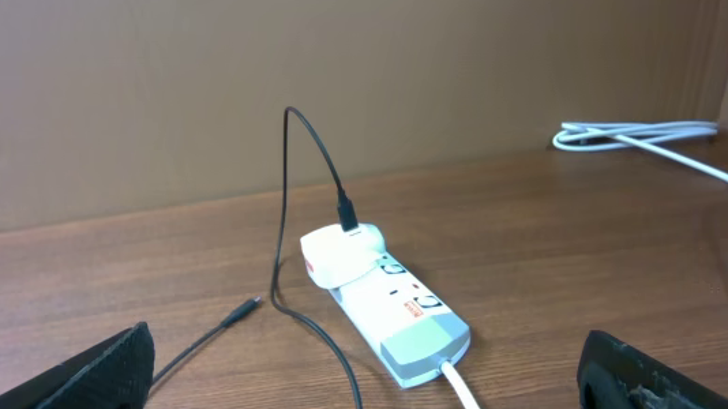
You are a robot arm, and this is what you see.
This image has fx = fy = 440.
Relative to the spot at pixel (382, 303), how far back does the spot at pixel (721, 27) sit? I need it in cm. Something like 22.9 centimetres.
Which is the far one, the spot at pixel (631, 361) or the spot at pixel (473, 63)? I'd go with the spot at pixel (473, 63).
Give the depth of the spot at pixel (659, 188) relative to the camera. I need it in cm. I'd say 49.4 centimetres.
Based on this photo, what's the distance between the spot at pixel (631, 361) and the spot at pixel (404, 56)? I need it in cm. That's roughly 54.1 centimetres.
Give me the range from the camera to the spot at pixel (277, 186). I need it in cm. Looks like 64.3 centimetres.
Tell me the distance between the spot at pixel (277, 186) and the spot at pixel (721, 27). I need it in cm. Just about 64.9 centimetres.
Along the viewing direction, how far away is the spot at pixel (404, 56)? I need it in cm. That's 57.1 centimetres.
